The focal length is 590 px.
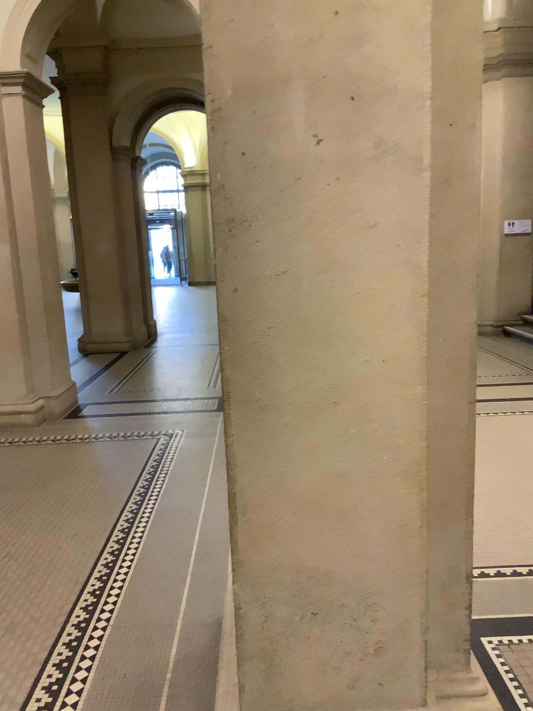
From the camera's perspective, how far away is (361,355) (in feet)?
4.99

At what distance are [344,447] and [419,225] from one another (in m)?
0.60

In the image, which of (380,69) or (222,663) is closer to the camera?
(380,69)

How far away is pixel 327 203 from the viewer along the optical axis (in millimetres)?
1454

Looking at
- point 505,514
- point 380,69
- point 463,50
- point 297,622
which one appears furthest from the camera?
point 505,514

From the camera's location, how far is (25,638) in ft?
8.13

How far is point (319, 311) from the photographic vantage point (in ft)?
4.92

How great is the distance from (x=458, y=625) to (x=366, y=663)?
0.35 m

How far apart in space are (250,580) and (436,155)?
4.09 feet

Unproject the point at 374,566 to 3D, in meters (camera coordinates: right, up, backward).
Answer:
(0.30, -0.60, -1.63)

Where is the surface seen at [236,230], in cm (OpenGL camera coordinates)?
(-7, 29, -147)

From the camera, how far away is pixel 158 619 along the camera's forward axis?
8.49 ft

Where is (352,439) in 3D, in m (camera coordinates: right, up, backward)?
(0.23, -0.24, -1.56)

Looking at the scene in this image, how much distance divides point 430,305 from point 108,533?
2504 millimetres

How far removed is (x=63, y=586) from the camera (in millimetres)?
2869

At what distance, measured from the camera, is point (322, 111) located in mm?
1415

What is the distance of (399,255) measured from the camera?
4.84ft

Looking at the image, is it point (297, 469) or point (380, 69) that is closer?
point (380, 69)

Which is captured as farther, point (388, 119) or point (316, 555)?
point (316, 555)

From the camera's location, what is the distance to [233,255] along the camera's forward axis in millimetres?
1473

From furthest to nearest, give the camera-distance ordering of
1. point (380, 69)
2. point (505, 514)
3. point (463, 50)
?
point (505, 514) → point (463, 50) → point (380, 69)

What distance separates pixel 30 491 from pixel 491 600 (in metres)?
2.95

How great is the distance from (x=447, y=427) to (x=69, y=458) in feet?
12.0
